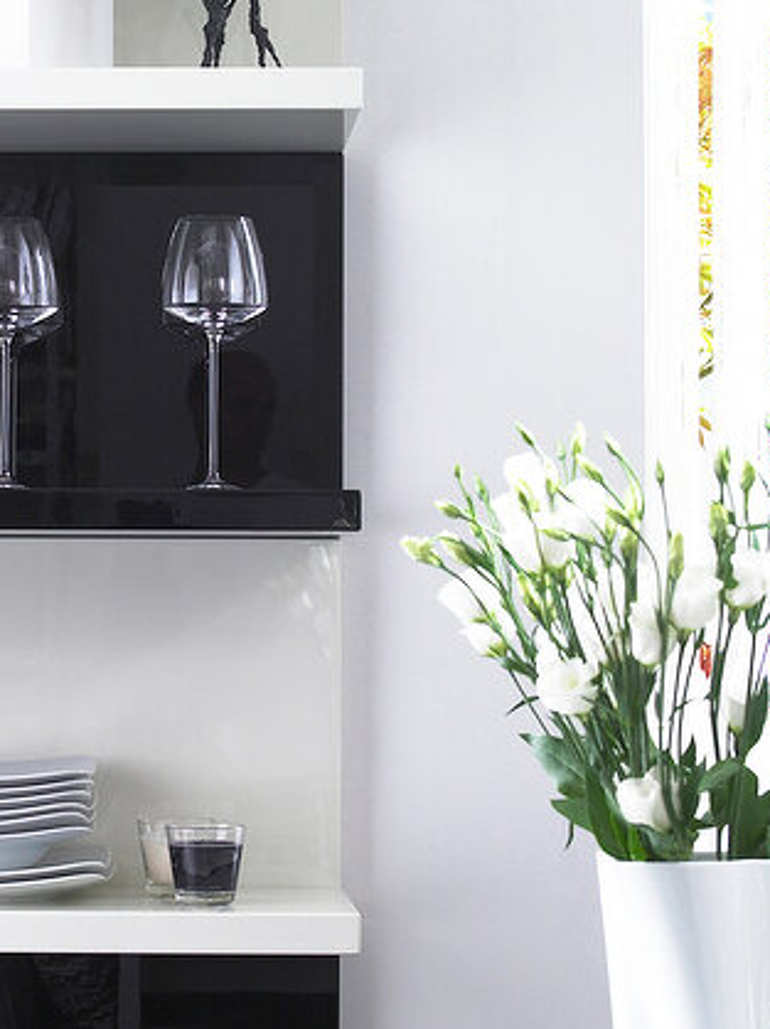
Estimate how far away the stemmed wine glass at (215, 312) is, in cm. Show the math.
Edge pixels: (215, 214), (215, 490)
True span ~ 27.2 cm
Span in the image = 490 - 214 = 276 px
Focal length ~ 2540 px
Distance = focal length * true span / span in the image = 2540 * 27.2 / 276 = 250.3 cm
